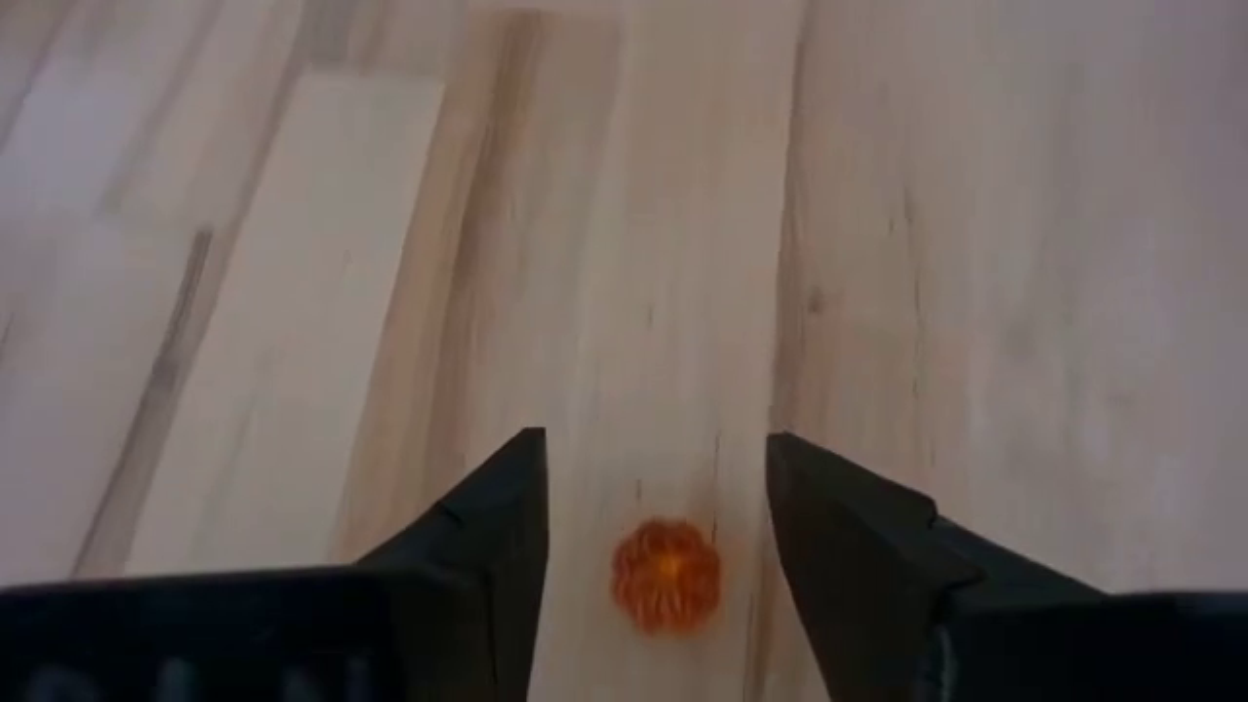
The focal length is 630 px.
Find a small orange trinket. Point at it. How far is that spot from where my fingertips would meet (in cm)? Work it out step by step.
Where the fingertips would meet: at (686, 467), depth ≈ 11.0 cm
Small orange trinket: at (667, 572), depth ≈ 13.3 cm
Ahead = object depth - fingertip depth = 13.3 - 11.0 = 2.3 cm
Right of the fingertips ≈ -0.2 cm
Down from the fingertips ≈ 2.6 cm
Total distance = √(ahead² + right² + down²) = √(2.3² + (-0.2)² + 2.6²) = 3.5 cm
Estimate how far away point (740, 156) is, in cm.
16.5
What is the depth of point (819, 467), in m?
0.093
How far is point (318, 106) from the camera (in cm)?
17.0
